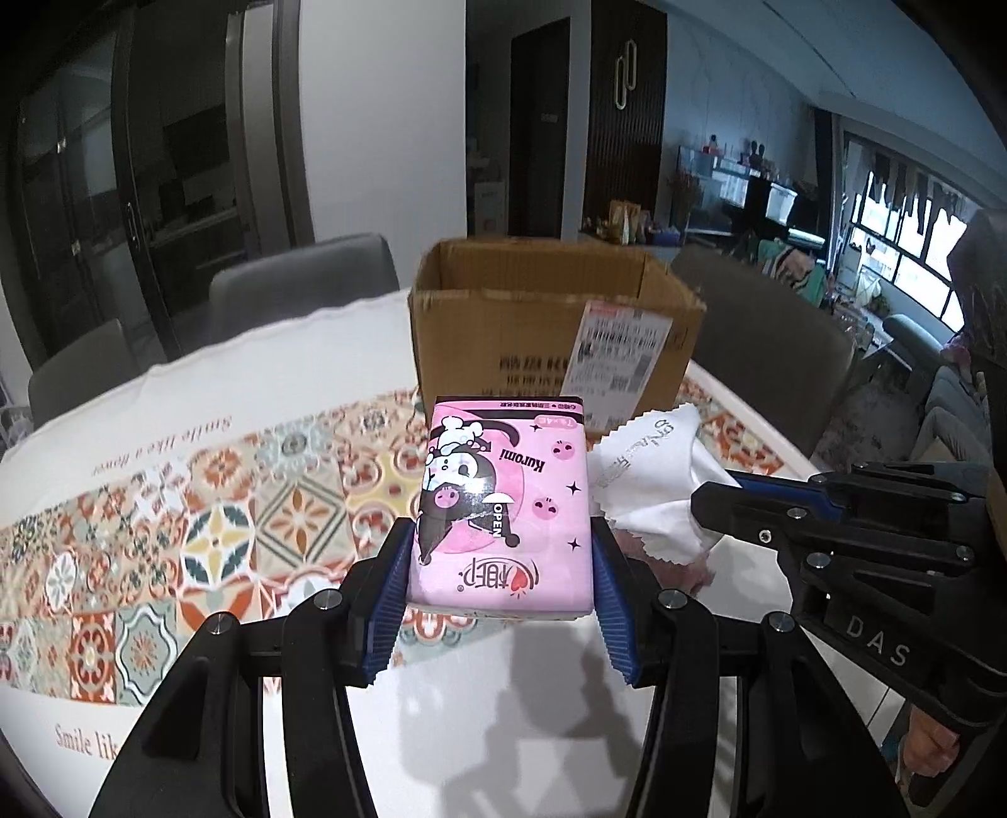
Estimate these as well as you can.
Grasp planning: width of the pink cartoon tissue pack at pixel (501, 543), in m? 0.049 meters
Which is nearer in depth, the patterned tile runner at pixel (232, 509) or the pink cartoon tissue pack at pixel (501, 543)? the pink cartoon tissue pack
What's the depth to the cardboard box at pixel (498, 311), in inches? 10.5 inches
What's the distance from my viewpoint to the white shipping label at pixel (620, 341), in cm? 28.4 centimeters
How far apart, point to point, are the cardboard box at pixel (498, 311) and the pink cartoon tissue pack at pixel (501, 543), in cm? 20.1 centimeters
